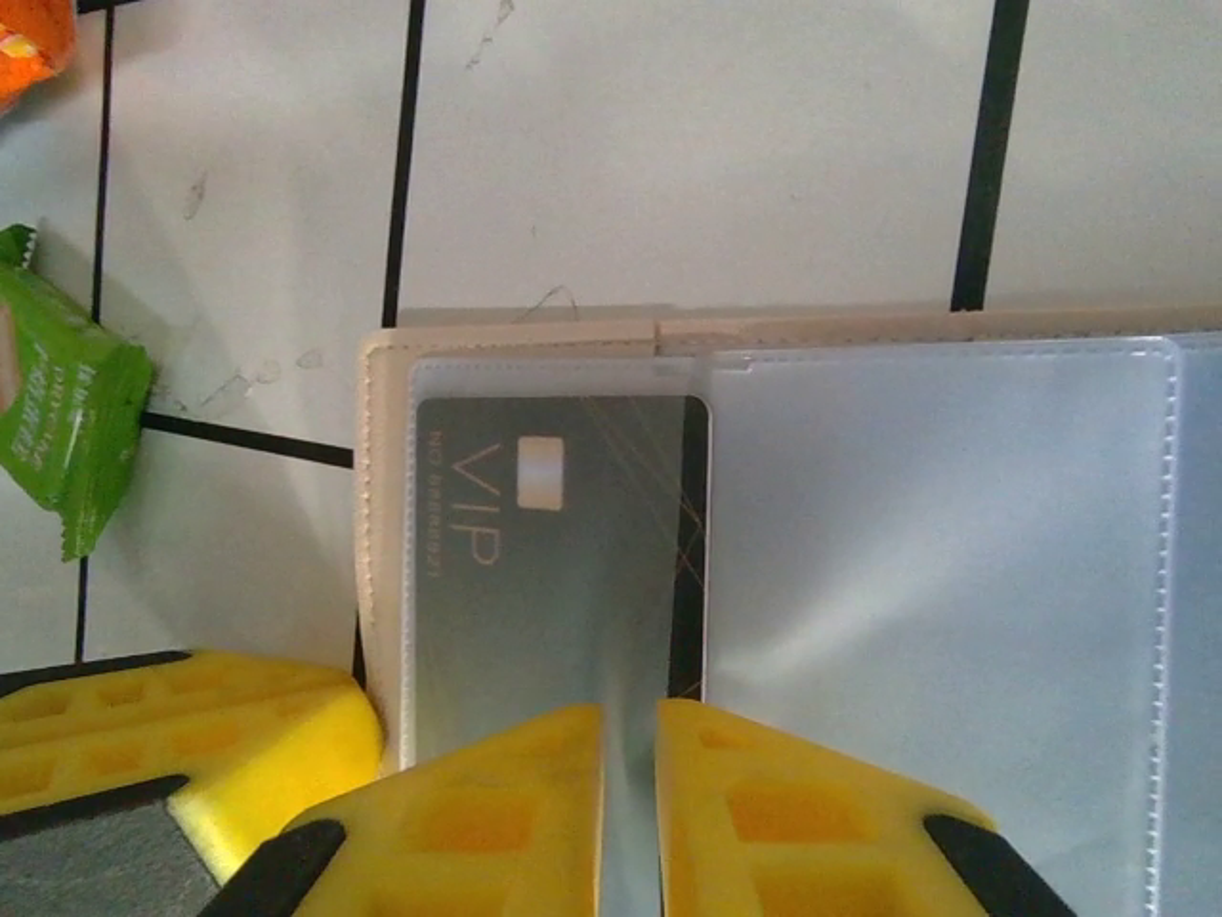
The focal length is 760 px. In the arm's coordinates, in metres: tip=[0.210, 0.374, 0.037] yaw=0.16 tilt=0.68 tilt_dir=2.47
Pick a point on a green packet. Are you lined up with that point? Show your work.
Green packet: pixel (65, 432)
Where the gripper would land if it went straight down: (684, 707)
Gap right in the image ≈ -0.146 m
Gap up in the image ≈ 0.046 m
Image right, in the arm's axes = (cos(yaw), sin(yaw)) = (cos(0.16), sin(0.16)) = (0.987, 0.159)
Image up, in the arm's axes = (-sin(yaw), cos(yaw)) = (-0.159, 0.987)
Move = gap right × image right + gap up × image up = -0.146 × (0.987, 0.159) + 0.046 × (-0.159, 0.987) = (-0.151, 0.022) m
Target = tip + move = (0.210, 0.374) + (-0.151, 0.022) = (0.059, 0.396) m
Distance to move = √((-0.151)² + 0.022²) = 0.153 m
Lined up (within 0.02 m)? 0.153 ≥ 0.02, so no
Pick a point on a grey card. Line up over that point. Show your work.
Grey card: pixel (554, 572)
Where the gripper would land if it went straight down: (684, 707)
Gap right in the image ≈ -0.021 m
Gap up in the image ≈ 0.019 m
Image right, in the arm's axes = (cos(yaw), sin(yaw)) = (cos(0.16), sin(0.16)) = (0.987, 0.159)
Image up, in the arm's axes = (-sin(yaw), cos(yaw)) = (-0.159, 0.987)
Move = gap right × image right + gap up × image up = -0.021 × (0.987, 0.159) + 0.019 × (-0.159, 0.987) = (-0.024, 0.015) m
Target = tip + move = (0.210, 0.374) + (-0.024, 0.015) = (0.186, 0.389) m
Distance to move = √((-0.024)² + 0.015²) = 0.028 m
Lined up before moving (within 0.02 m)? 0.028 ≥ 0.02, so no
